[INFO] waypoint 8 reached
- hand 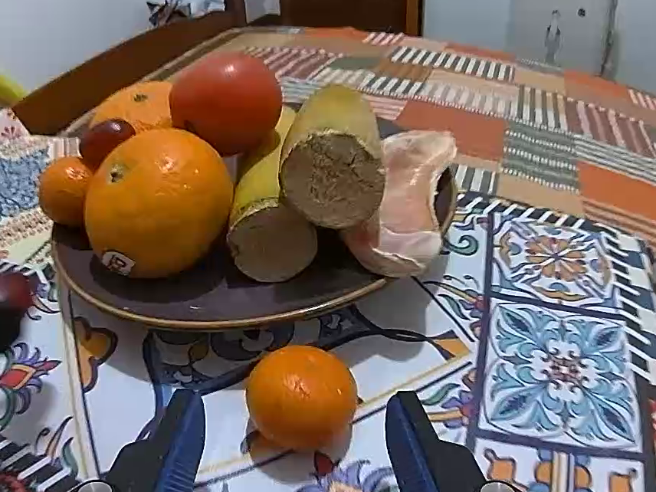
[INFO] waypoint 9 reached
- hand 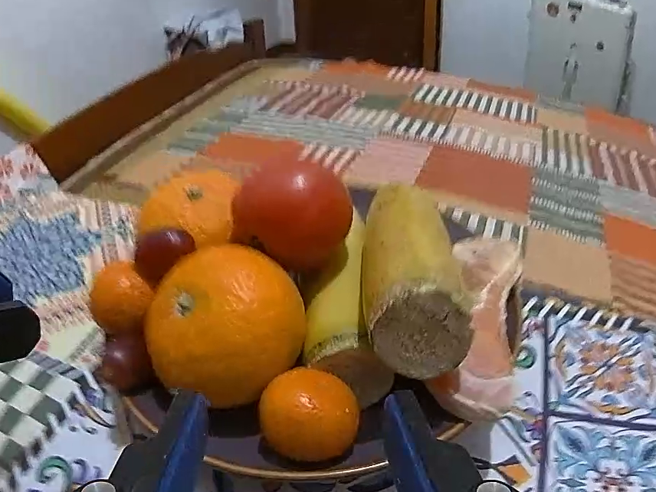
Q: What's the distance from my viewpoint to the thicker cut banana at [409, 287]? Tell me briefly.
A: Looks like 14 cm.
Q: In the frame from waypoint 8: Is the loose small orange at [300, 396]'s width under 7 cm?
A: yes
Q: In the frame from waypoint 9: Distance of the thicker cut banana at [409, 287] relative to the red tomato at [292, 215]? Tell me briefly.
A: Roughly 6 cm.
